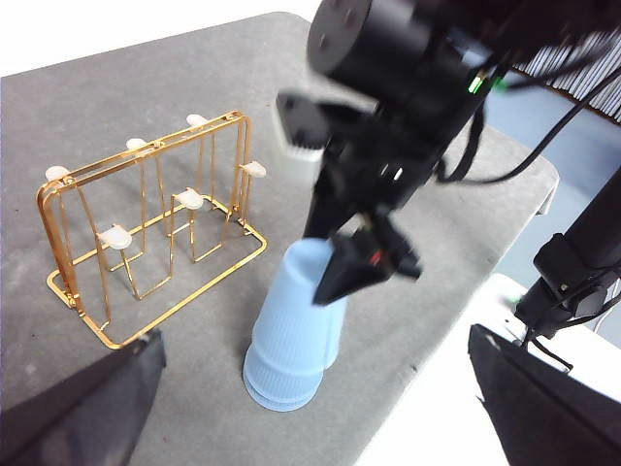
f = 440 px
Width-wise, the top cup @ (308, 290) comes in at 78 millimeters.
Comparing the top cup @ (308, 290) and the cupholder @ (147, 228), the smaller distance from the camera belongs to the top cup.
